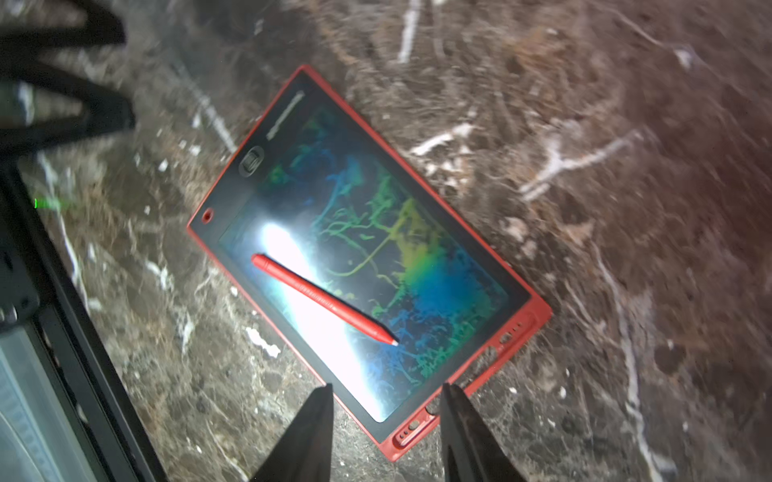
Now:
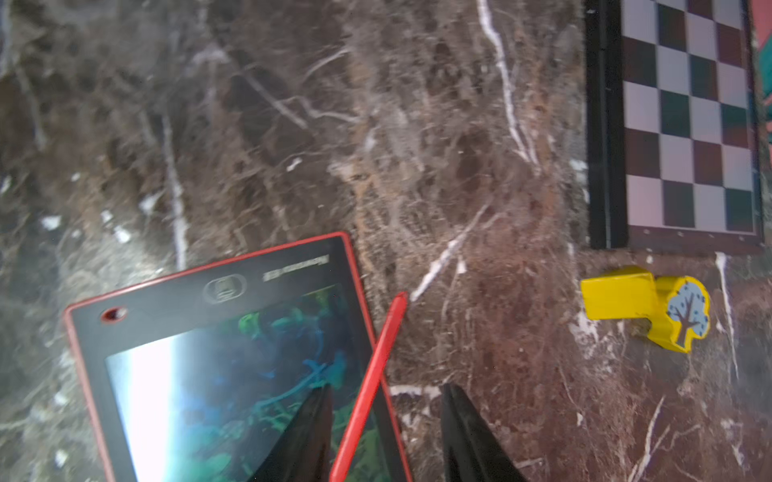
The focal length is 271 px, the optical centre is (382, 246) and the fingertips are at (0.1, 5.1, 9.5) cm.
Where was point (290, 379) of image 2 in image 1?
[324, 196]
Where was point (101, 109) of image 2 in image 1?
[148, 83]
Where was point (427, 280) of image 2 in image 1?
[409, 35]
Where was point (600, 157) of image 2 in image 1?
out of view
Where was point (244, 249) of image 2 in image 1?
[259, 112]
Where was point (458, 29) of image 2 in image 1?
out of view
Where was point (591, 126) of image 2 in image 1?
out of view
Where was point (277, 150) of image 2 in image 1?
[244, 27]
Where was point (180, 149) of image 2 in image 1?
[193, 74]
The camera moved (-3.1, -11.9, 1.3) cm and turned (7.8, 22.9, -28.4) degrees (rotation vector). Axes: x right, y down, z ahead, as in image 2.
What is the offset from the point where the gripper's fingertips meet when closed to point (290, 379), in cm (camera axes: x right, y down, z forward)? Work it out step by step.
In image 1: (324, 196)
Lens distortion: small
With the camera's turn undone = (324, 196) rotated by (-7.8, -22.9, 28.4) degrees = (230, 174)
Shift in y = 174 - 379 = -205 px
Pixels from centre = 174 - 246 = -72 px
Depth = (focal length * move down - pixels from centre * move ahead) / shift = (271 * (-11.9) - (-72) * 1.3) / (-205) = (-3224.9 - (-93.6)) / (-205) = -3131.3 / (-205) = 15.3 cm
Right of the camera: about -5.2 cm
Down from the camera: about 7.0 cm
From the fingertips = (right, down, depth) - fingertips = (-5.2, 7.0, 15.3) - (0.1, 5.1, 9.5) = (-5.3, 1.9, 5.8) cm
Would closing now pinch that exact spot? no
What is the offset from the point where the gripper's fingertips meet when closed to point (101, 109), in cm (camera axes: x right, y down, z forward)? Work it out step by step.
In image 1: (148, 83)
Lens distortion: small
With the camera's turn undone = (148, 83) rotated by (-7.8, -22.9, 28.4) degrees = (81, -83)
Shift in y = -83 - 109 = -192 px
Pixels from centre = -83 - 246 = -329 px
Depth = (focal length * move down - pixels from centre * move ahead) / shift = (271 * (-11.9) - (-329) * 1.3) / (-192) = (-3224.9 - (-427.7)) / (-192) = -2797.2 / (-192) = 14.6 cm
Right of the camera: about -15.2 cm
Down from the camera: about -6.9 cm
From the fingertips = (right, down, depth) - fingertips = (-15.2, -6.9, 14.6) - (0.1, 5.1, 9.5) = (-15.3, -12.0, 5.1) cm
Would closing now pinch that exact spot? no
